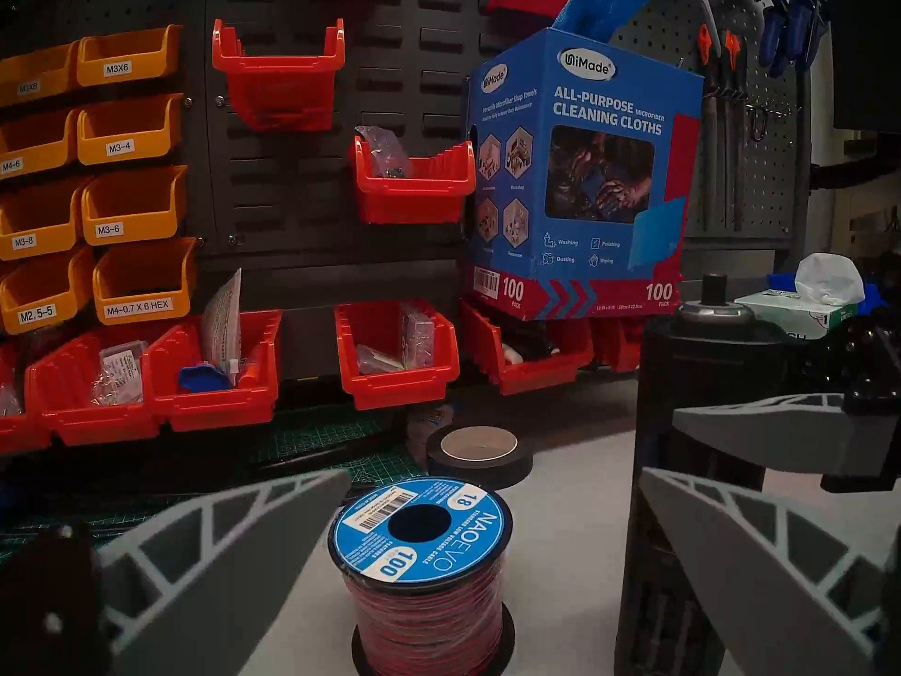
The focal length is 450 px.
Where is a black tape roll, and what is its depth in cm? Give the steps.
Location: (484, 455)
Opposite edges: (427, 440), (531, 469)
Size in pixels = √((531 - 427)² + (469 - 440)²) = 108 px
Actual size ≈ 11.2 cm
Distance = focal length × actual size / size in pixels = 450 × 11.2 / 108 = 46.7 cm
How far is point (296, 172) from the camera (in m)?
0.483
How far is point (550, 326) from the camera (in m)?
0.486
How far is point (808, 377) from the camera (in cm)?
17.6
